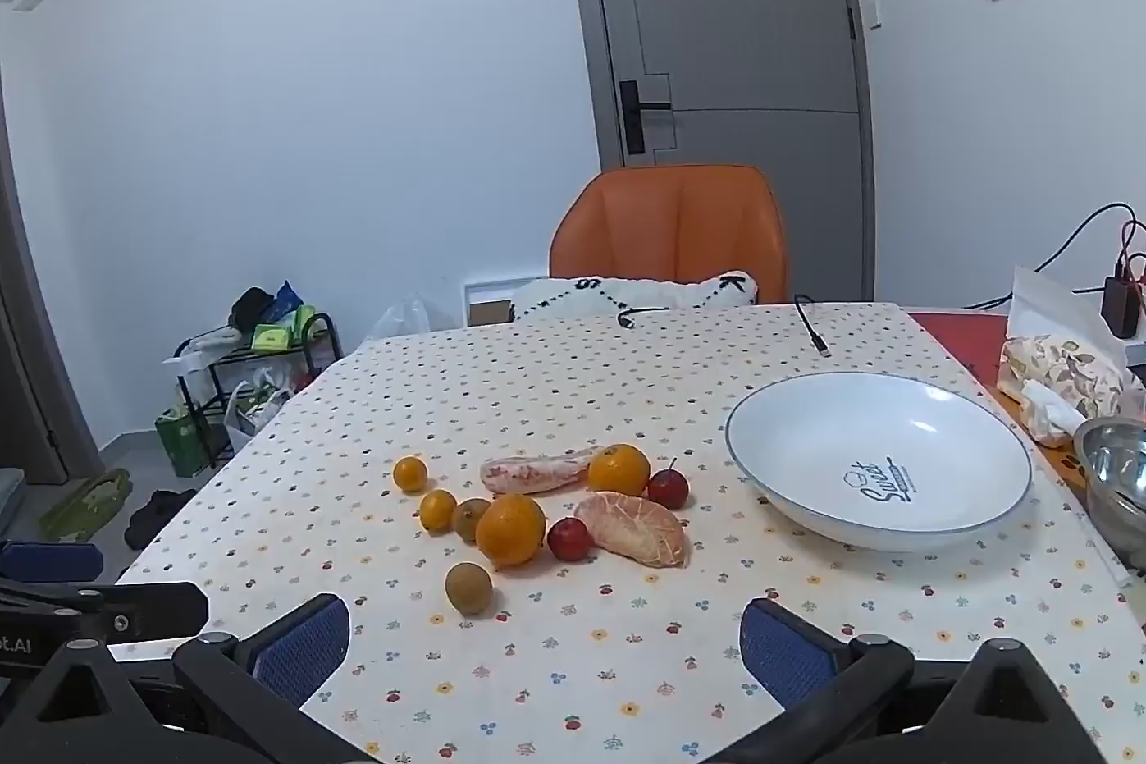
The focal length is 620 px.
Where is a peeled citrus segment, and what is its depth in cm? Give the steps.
Location: (632, 529)
Edges: (622, 556), (643, 498)
Size in the image = √((643 − 622)² + (556 − 498)²) = 62 px
True size ≈ 3.6 cm
Depth = focal length × true size / size in the image = 620 × 3.6 / 62 = 36.0 cm
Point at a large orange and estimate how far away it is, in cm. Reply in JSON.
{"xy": [510, 529], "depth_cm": 33.9}
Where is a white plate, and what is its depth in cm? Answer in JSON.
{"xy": [786, 447], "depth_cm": 40.5}
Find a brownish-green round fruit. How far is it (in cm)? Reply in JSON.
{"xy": [468, 587], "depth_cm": 31.9}
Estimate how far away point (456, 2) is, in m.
1.534
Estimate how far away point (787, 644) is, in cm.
10.8
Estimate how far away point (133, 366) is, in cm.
230.1
